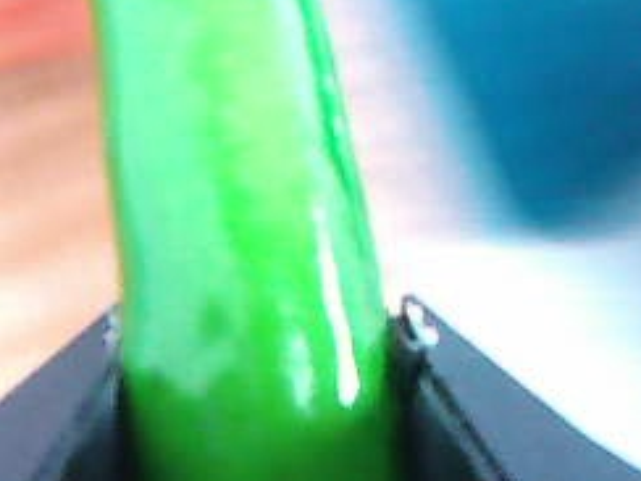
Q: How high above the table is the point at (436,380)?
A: Approximately 21.0 cm.
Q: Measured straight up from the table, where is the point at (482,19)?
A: Approximately 0.0 cm.
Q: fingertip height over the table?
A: Approximately 18.3 cm.
